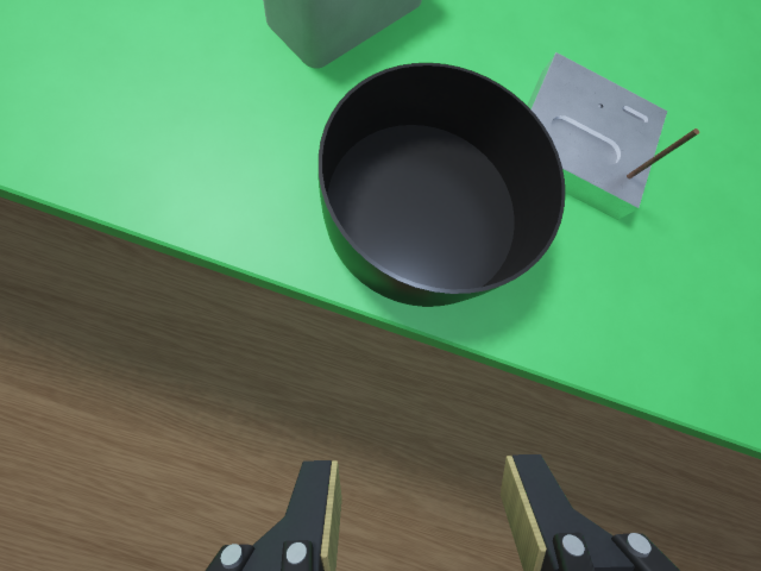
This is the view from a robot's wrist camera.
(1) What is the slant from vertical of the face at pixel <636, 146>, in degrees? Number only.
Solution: 90
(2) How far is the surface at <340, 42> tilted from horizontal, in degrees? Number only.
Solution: 90
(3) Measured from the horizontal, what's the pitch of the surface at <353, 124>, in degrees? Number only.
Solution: 86
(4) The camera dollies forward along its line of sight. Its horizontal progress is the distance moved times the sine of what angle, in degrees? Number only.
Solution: 17
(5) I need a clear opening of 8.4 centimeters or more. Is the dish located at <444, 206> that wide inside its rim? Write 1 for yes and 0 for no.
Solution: 1
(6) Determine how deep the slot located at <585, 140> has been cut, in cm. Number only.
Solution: 0.4
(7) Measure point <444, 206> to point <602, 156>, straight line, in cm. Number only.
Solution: 12.8
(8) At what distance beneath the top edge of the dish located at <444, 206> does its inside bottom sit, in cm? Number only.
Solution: 5.3
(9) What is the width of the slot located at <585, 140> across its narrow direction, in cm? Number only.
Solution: 2.3
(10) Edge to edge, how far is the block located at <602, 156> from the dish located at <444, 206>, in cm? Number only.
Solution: 0.7
